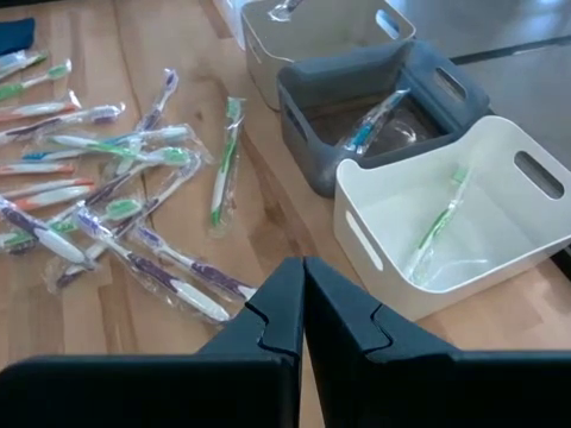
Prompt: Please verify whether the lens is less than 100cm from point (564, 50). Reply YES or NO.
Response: NO

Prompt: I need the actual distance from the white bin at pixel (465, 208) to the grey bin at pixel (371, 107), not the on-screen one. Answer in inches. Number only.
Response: 7.0

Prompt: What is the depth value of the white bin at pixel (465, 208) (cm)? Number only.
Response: 40.8

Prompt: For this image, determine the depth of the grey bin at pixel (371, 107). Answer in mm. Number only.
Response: 499

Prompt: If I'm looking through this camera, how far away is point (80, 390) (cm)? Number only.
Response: 3.3

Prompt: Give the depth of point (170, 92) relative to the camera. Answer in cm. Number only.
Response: 50.3

